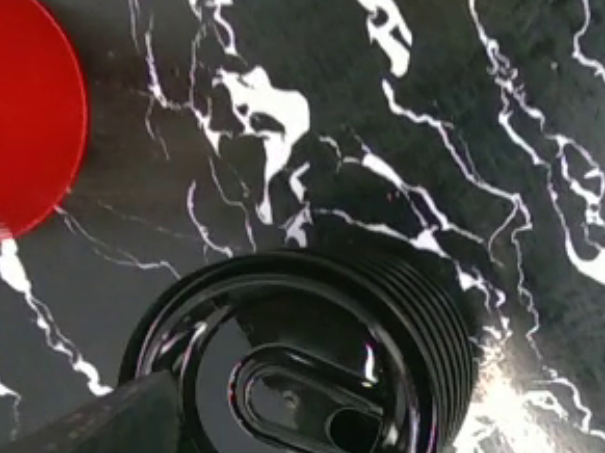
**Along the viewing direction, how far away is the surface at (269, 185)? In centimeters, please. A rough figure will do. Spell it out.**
Thirty-one centimetres

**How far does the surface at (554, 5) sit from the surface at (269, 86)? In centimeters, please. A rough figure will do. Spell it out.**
Eleven centimetres

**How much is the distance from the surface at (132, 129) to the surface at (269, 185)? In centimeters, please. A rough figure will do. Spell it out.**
Six centimetres

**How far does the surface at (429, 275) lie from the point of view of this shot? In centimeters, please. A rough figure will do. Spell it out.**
Twenty-nine centimetres

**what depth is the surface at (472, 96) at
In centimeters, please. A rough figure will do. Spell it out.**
Twenty-nine centimetres

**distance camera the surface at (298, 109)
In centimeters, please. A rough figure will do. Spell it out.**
Thirty-one centimetres

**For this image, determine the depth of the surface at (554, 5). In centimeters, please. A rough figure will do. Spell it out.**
Twenty-eight centimetres

